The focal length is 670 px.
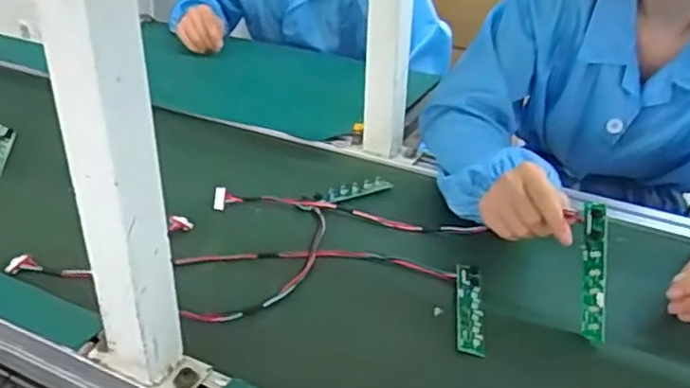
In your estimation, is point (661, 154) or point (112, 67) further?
point (661, 154)

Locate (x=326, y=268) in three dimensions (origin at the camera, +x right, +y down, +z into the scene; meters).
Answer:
(-0.018, 0.072, 0.644)

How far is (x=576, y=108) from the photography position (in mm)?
901

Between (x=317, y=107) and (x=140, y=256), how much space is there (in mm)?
628

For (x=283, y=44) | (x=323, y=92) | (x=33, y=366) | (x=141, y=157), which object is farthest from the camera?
(x=283, y=44)

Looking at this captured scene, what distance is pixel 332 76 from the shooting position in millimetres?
1187

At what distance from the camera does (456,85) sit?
0.85m

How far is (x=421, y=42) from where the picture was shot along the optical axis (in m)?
1.20

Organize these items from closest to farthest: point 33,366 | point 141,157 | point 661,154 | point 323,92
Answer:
point 141,157 < point 33,366 < point 661,154 < point 323,92

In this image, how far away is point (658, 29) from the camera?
2.650 ft

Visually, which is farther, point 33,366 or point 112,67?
point 33,366

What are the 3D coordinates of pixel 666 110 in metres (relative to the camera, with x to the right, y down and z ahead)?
(0.407, -0.106, 0.843)

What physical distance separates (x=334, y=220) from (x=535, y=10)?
38.5 centimetres

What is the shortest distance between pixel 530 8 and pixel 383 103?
0.23m

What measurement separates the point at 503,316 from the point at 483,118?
318 millimetres

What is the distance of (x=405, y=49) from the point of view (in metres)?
0.78

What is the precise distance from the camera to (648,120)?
861mm

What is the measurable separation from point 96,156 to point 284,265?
0.27m

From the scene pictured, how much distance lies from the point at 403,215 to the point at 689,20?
0.41m

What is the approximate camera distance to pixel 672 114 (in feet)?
2.77

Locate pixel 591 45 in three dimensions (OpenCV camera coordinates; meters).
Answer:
(0.312, -0.187, 0.842)

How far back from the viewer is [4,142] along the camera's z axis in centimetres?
83.4

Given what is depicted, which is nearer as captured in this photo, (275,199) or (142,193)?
(142,193)
